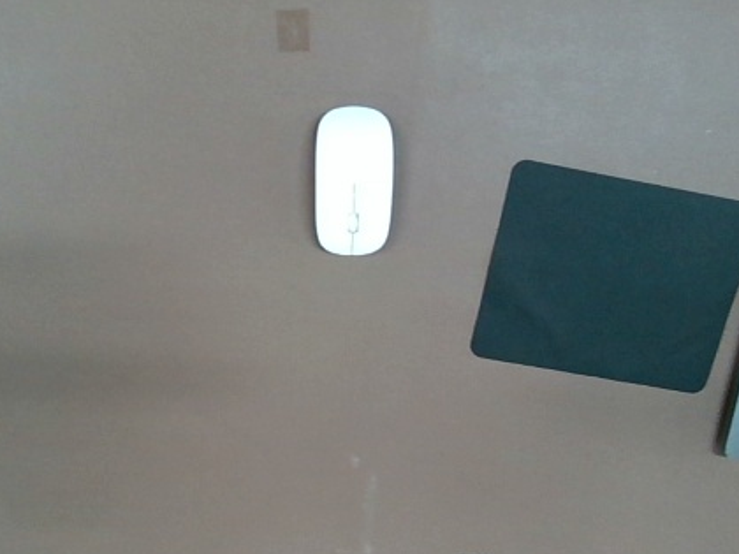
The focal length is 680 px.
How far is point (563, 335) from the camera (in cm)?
56.3
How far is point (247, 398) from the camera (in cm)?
57.1
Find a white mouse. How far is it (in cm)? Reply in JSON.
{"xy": [354, 174], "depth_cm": 51.7}
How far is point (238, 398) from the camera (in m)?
0.571
